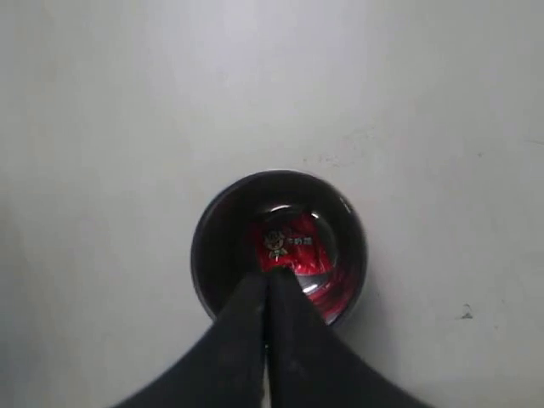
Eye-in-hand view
the red candy at (291, 244) depth estimate: 0.21 meters
range the surface at (330, 356) to the surface at (112, 208): 0.21 meters
the surface at (330, 356) depth value: 0.07 meters
the surface at (472, 184) ↔ the surface at (80, 220) distance: 0.22 meters
distance from camera to the surface at (112, 208): 0.25 meters
Distance (the surface at (325, 114), the red candy at (291, 244)): 0.08 meters
